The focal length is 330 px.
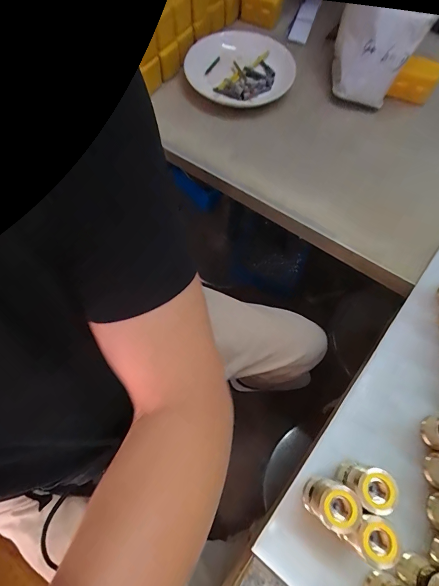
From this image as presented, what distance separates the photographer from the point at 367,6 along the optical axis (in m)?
0.481

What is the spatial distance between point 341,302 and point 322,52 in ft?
2.559

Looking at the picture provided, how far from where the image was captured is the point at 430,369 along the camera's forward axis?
0.449 metres

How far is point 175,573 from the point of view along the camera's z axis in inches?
6.91

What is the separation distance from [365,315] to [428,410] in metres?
0.752

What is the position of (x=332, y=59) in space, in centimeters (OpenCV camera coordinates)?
(20.5, -42.2, 60.3)

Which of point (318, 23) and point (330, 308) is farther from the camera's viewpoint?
point (330, 308)

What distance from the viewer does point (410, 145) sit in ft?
2.300

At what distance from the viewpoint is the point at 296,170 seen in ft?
2.711

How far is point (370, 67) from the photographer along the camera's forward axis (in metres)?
0.548

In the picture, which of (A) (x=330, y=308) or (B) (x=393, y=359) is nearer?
(B) (x=393, y=359)

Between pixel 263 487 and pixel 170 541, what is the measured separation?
943 mm

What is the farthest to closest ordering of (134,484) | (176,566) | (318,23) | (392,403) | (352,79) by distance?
(318,23)
(352,79)
(392,403)
(134,484)
(176,566)

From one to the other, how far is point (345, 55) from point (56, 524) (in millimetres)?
819

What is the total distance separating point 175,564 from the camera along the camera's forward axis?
0.177 m

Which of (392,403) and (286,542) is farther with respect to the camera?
(392,403)

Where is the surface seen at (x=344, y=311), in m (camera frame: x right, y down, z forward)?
(0.451, 0.067, 1.199)

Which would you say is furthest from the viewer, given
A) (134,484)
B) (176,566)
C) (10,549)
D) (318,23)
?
(10,549)

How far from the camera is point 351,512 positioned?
1.042 ft

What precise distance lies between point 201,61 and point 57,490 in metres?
0.749

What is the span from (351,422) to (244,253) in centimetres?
100.8

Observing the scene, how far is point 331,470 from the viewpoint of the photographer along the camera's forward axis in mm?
410

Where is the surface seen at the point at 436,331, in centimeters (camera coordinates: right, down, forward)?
(30.4, 5.4, 46.6)
